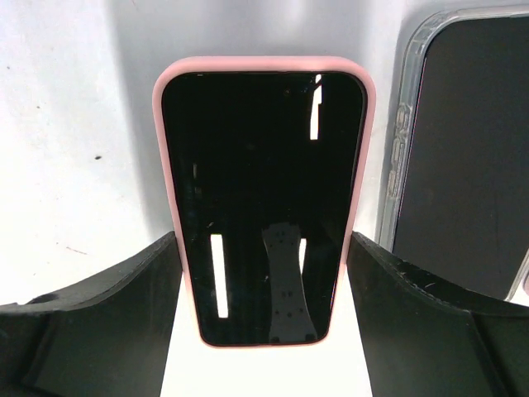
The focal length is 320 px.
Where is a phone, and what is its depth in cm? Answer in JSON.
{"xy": [263, 136], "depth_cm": 11.7}
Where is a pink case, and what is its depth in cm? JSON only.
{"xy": [201, 64], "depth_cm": 10.5}
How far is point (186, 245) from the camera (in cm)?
13.9
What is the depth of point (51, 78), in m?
0.117
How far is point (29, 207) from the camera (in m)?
0.141
